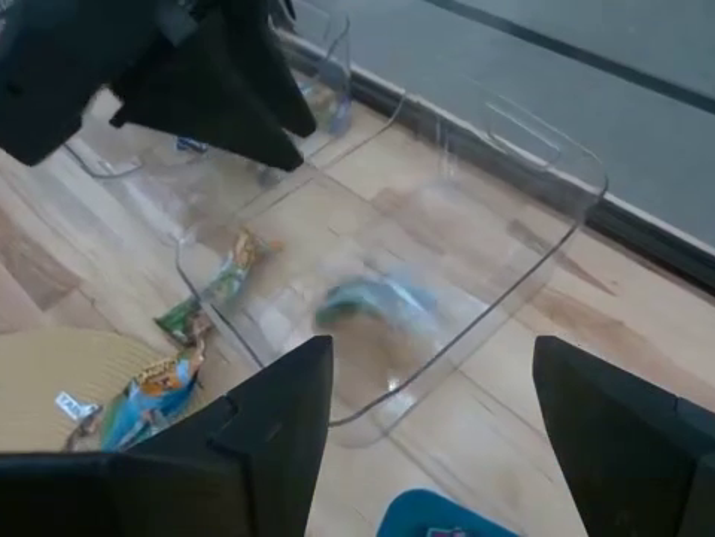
Out of the spot at pixel (538, 169) and the spot at pixel (455, 103), closest to the camera is the spot at pixel (538, 169).
Weighing the spot at pixel (43, 69) against the spot at pixel (213, 342) for camera distance, the nearer is the spot at pixel (43, 69).
Looking through the camera, the spot at pixel (332, 428) is about 0.346 meters away.
